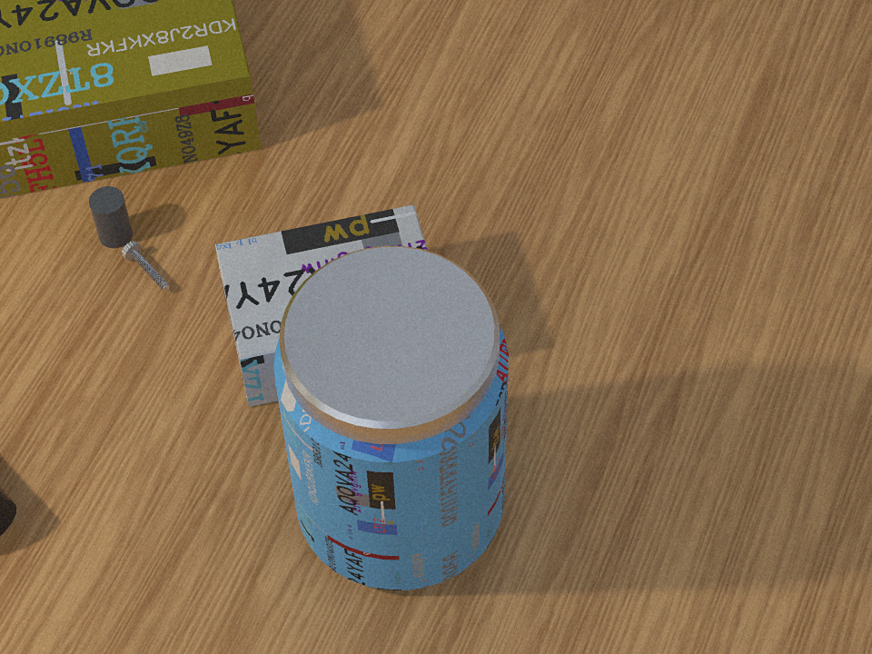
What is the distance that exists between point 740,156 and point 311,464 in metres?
0.31

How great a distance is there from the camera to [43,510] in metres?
0.79

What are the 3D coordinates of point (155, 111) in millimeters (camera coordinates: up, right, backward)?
(102, -132, -864)

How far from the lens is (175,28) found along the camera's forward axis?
0.88 m

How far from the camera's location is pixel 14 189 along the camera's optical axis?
886mm

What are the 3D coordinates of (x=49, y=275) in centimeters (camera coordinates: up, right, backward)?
(2.4, -18.2, -86.3)

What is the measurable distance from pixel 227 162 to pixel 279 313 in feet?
0.43

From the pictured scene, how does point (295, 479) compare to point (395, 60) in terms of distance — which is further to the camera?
point (395, 60)

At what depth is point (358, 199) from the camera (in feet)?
2.91

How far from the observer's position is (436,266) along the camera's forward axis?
2.295ft

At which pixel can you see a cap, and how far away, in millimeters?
(111,217), 852 millimeters

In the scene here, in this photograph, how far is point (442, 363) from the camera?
67.5 cm

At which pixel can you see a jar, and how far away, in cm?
(394, 415), 66.2 cm

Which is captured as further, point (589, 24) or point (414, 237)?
point (589, 24)

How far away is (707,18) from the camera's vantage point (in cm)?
94.9

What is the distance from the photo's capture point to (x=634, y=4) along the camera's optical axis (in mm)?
956

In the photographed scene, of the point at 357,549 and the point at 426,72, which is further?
the point at 426,72

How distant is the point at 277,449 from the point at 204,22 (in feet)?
0.71

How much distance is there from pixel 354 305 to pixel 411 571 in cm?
12.5
